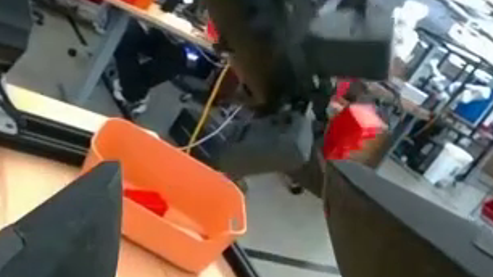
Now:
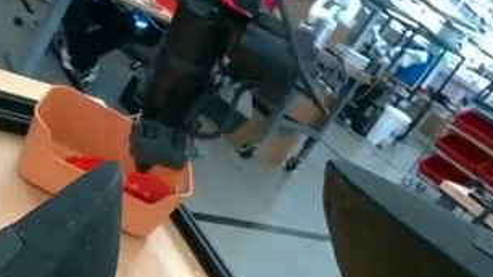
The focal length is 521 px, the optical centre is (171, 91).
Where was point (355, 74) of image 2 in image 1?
[412, 110]
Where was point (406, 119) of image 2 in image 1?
[468, 158]
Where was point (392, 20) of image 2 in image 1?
[451, 54]
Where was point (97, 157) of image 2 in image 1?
[150, 189]
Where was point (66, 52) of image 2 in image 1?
[118, 83]
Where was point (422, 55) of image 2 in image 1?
[484, 91]
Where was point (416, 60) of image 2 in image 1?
[477, 96]
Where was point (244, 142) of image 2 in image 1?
[295, 178]
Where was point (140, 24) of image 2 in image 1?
[191, 57]
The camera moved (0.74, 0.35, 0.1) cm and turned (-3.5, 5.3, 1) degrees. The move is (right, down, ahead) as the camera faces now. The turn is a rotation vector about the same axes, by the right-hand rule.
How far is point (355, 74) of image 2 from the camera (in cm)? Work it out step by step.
In image 1: (412, 110)
Lens distortion: small
With the camera's turn undone = (412, 110) rotated by (3.5, -5.3, -1) degrees = (356, 74)
Shift in x = 356 − 355 = 1 px, too small to triangulate
Estimated depth ≈ 369.7 cm
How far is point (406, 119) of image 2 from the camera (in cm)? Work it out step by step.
In image 1: (468, 158)
Lens distortion: small
With the camera's turn undone = (468, 158) rotated by (3.5, -5.3, -1) degrees = (407, 119)
Shift in x = 407 − 406 = 1 px, too small to triangulate
Estimated depth ≈ 468.4 cm
